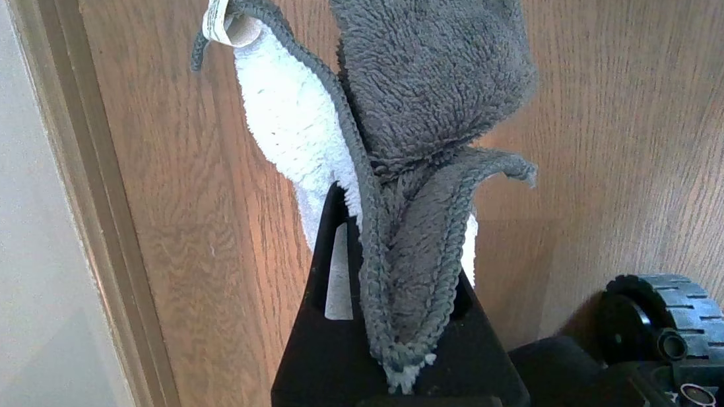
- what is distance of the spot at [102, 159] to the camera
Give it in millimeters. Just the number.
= 439
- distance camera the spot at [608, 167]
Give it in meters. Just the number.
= 0.475
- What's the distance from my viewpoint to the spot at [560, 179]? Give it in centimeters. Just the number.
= 47.7
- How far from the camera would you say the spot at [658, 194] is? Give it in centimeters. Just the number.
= 48.8
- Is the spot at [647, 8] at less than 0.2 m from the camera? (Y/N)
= N
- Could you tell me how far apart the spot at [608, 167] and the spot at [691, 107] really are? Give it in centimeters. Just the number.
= 9.5
